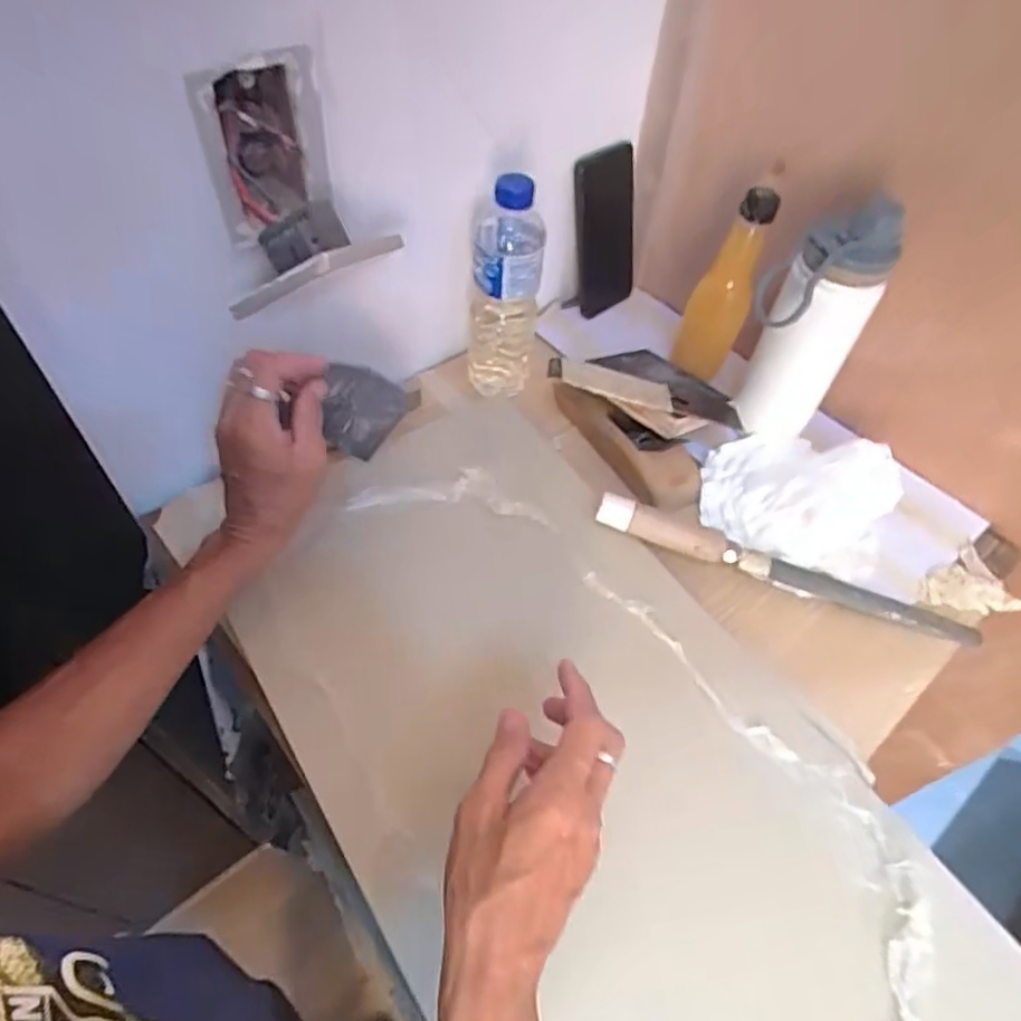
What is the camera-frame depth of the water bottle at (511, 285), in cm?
66.6
